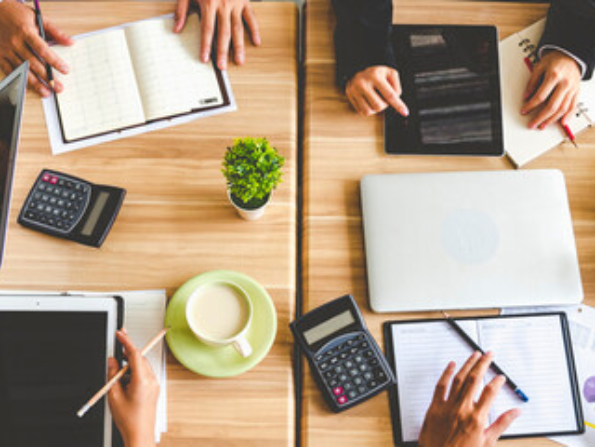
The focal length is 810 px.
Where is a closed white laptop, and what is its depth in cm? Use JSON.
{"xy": [469, 241], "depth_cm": 118.8}
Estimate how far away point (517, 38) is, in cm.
134.7
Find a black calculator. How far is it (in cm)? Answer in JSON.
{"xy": [343, 354], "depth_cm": 113.4}
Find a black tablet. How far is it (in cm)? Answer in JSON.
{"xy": [447, 92], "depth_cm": 128.7}
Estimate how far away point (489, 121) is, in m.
1.271
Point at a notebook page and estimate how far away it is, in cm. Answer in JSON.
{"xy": [532, 371], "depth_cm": 115.2}
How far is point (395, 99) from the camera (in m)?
1.265
